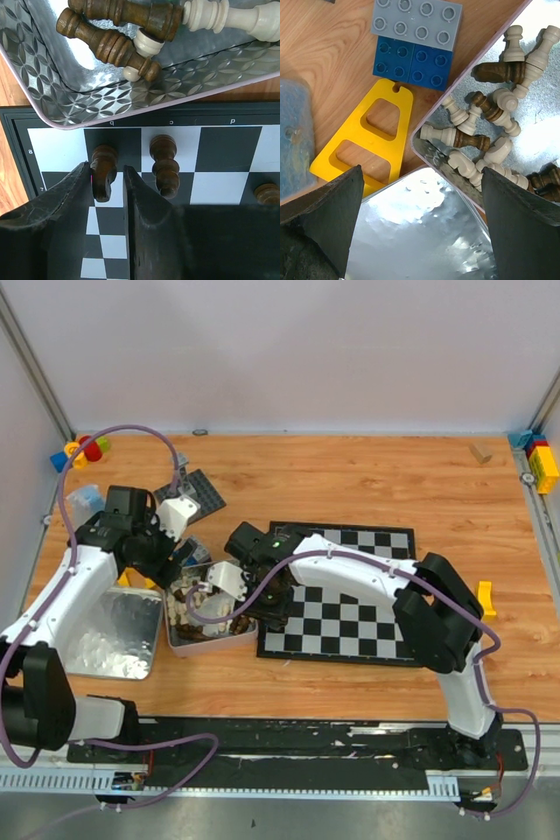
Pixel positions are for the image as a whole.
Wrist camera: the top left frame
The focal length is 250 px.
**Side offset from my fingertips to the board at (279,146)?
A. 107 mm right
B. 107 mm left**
A. 107 mm right

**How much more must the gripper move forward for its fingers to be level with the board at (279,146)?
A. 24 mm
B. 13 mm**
B. 13 mm

